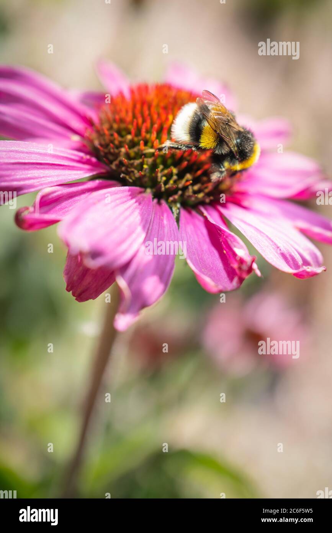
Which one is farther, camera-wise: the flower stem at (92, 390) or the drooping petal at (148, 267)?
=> the flower stem
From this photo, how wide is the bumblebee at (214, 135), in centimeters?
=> about 0.9 centimeters
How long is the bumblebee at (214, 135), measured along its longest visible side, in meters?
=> about 0.018 meters
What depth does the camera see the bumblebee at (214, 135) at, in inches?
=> about 5.6 inches
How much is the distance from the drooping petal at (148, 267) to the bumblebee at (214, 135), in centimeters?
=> about 3.6 centimeters
